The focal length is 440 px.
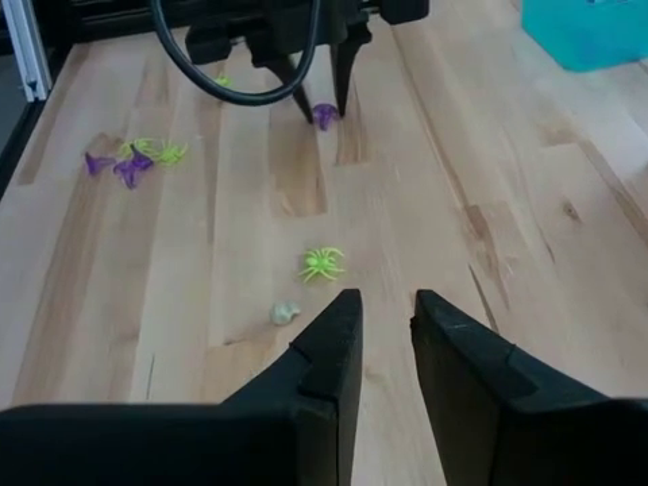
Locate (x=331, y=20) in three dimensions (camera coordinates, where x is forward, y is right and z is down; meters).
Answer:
(0.273, 0.005, -0.139)

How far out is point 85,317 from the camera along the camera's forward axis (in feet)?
0.999

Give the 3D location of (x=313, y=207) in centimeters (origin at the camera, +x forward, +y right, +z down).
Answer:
(33.5, -0.7, -2.7)

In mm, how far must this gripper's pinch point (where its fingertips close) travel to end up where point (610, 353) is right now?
200

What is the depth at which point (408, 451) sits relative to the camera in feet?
0.740

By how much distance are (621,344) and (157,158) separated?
0.377 m

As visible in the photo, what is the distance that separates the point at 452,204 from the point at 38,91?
443 millimetres

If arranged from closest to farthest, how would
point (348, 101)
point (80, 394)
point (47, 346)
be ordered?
point (80, 394) → point (47, 346) → point (348, 101)

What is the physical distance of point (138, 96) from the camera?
45.7cm

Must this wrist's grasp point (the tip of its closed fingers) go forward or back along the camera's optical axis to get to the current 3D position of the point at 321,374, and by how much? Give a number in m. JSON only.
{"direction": "back", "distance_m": 0.043}

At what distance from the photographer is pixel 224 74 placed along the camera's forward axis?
46.0 cm

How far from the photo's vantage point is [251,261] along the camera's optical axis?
0.313 m

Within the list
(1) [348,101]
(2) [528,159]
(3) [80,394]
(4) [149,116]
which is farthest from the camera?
(4) [149,116]

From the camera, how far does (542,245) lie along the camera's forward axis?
0.941 feet

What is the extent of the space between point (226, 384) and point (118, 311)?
0.320 ft

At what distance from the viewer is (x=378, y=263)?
297 millimetres

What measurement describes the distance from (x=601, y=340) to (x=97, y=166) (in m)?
0.411

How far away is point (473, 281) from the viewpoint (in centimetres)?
27.9

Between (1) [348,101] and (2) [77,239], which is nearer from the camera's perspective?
(2) [77,239]

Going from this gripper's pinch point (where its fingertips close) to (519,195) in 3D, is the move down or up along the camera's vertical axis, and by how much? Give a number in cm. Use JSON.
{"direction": "up", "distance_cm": 5.4}

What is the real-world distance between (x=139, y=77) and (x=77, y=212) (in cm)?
18.9

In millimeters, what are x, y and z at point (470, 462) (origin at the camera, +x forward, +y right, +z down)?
(71, 24, 36)

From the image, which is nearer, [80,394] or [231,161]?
[80,394]

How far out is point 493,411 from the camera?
0.201ft

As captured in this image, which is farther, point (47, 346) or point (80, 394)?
point (47, 346)

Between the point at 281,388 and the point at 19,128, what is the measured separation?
500 mm

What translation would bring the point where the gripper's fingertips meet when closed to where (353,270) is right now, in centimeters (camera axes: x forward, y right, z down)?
(18.9, 0.2, 0.1)
